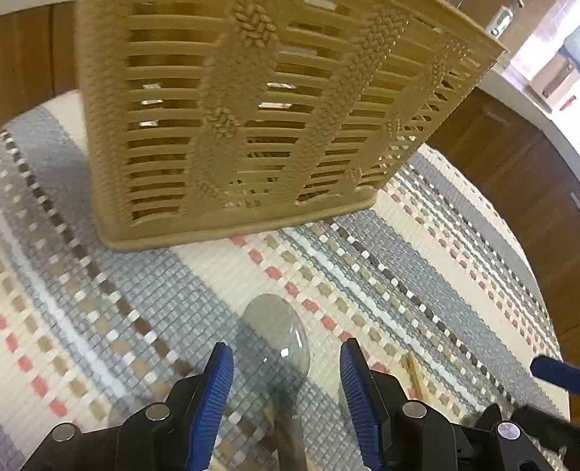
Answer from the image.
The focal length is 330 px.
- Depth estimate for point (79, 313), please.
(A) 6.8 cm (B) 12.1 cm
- B
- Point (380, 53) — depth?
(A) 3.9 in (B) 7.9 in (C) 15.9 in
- A
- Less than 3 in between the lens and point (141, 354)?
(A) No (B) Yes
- A
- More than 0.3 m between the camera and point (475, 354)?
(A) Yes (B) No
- B
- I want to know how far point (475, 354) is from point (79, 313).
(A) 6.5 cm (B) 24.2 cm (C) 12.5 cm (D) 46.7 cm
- B
